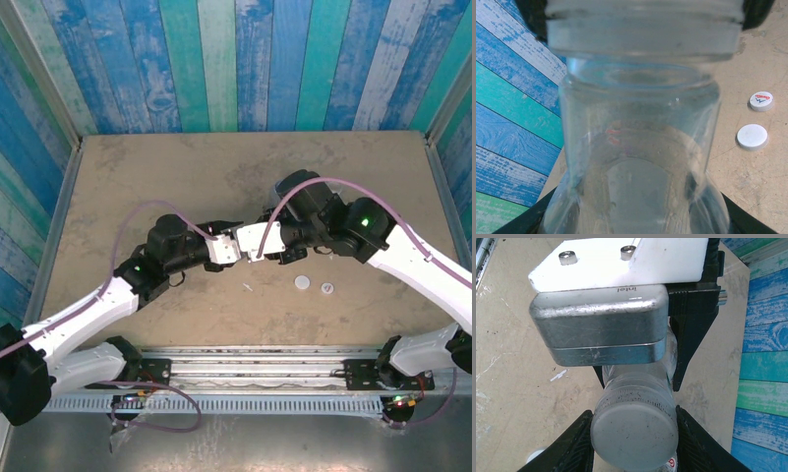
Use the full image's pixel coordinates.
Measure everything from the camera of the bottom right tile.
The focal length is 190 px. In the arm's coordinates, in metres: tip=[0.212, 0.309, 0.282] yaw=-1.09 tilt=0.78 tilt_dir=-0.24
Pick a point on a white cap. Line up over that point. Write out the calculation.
White cap: at (635, 435)
Where the gripper would land: (634, 419)
Offset right in the image: about -0.009 m
Offset up in the image: about -0.002 m
Image right, in the arm's axes = (cos(yaw), sin(yaw)) = (cos(-1.09), sin(-1.09)) = (0.462, -0.887)
Image up, in the arm's axes = (-sin(yaw), cos(yaw)) = (0.887, 0.462)
Move = offset right * image right + offset up * image up = -0.009 * (0.462, -0.887) + (-0.002) * (0.887, 0.462) = (-0.006, 0.007) m
Target = tip + move = (0.212, 0.309) + (-0.006, 0.007) = (0.206, 0.316) m
Length of the move = sqrt((-0.006)^2 + 0.007^2) = 0.009 m
Already lined up (within 0.02 m)? 0.009 < 0.02, so yes
